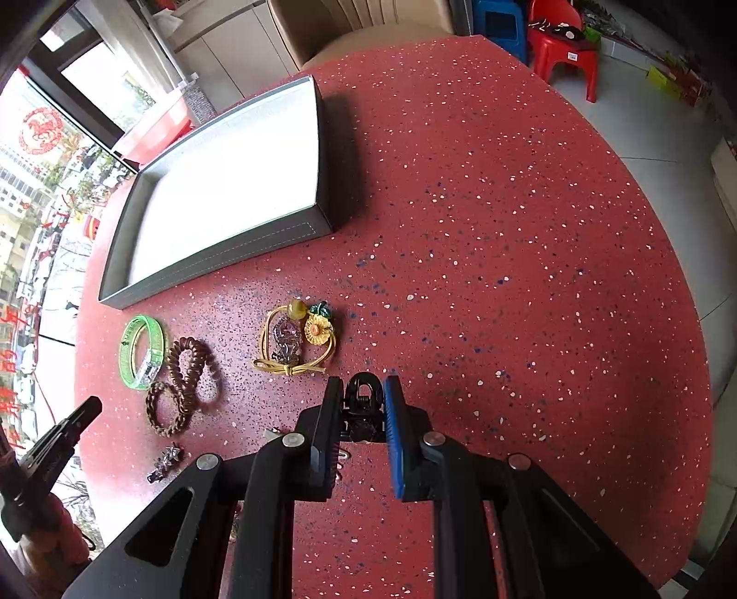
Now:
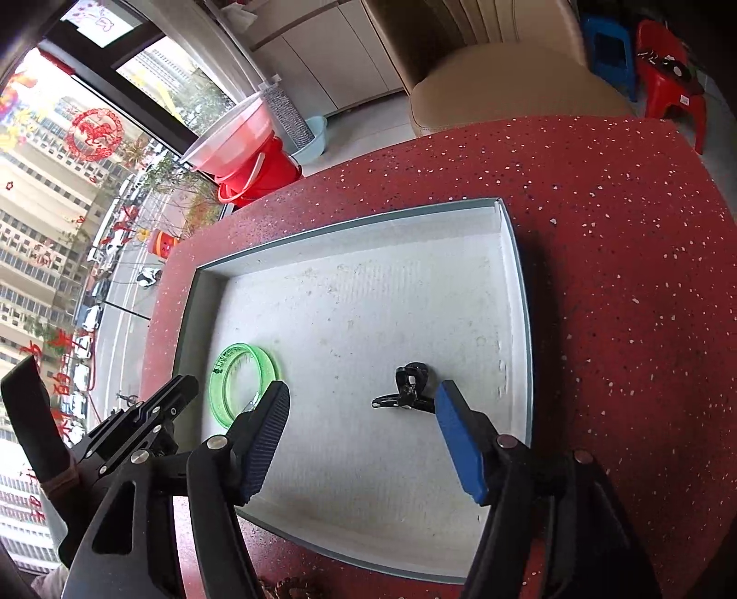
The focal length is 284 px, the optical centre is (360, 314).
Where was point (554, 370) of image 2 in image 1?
[346, 133]
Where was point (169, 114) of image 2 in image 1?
[102, 112]
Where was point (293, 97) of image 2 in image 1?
[208, 92]
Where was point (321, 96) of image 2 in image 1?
[232, 90]
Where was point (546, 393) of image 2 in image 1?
[342, 142]
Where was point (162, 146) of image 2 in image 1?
[94, 142]
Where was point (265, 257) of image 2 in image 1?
[185, 148]
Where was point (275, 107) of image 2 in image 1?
[191, 102]
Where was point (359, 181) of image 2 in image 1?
hidden
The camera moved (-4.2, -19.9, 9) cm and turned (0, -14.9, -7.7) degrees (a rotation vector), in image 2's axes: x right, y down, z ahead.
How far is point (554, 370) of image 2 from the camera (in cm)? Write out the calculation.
Same point in image 1: (346, 133)
Lens distortion: too large to triangulate
Estimated depth ≈ 13.2 cm
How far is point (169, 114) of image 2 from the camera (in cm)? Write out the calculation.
Same point in image 1: (102, 112)
Lens distortion: too large to triangulate
Estimated depth ≈ 73.7 cm
